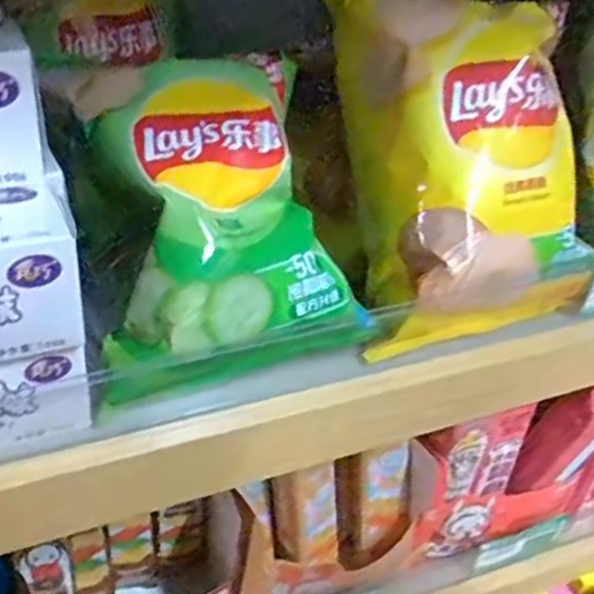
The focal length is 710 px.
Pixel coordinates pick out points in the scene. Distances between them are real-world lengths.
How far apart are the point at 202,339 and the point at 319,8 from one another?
200 millimetres

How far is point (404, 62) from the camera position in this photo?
15.92 inches

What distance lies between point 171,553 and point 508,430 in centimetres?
28.3

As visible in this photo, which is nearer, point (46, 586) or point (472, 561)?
point (46, 586)

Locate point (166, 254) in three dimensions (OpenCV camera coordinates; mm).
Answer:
(-63, -19, 336)

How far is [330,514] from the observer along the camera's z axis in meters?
0.54

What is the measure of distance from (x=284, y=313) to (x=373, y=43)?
6.07 inches

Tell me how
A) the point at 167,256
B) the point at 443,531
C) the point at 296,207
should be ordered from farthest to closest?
1. the point at 443,531
2. the point at 296,207
3. the point at 167,256

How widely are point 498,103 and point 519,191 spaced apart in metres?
0.05

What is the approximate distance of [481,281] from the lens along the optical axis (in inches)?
16.54

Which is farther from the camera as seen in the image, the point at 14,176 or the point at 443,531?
the point at 443,531

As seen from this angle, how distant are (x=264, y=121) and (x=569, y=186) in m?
0.18

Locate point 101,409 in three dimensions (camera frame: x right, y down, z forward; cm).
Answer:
(-9.6, 5.5, 33.5)

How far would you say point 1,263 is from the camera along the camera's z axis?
27.0cm

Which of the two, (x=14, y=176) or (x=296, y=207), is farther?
(x=296, y=207)

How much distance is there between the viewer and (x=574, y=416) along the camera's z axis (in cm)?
59.0

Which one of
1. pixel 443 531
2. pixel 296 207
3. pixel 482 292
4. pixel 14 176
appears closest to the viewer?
pixel 14 176

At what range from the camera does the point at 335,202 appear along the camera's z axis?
463 mm

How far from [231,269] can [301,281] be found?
4.1 cm

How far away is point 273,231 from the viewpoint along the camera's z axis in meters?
0.36

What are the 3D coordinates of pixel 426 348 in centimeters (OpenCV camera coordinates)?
(7.3, 3.2, 43.0)

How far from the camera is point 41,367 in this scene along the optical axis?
31.2 centimetres

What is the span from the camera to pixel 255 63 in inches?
15.91
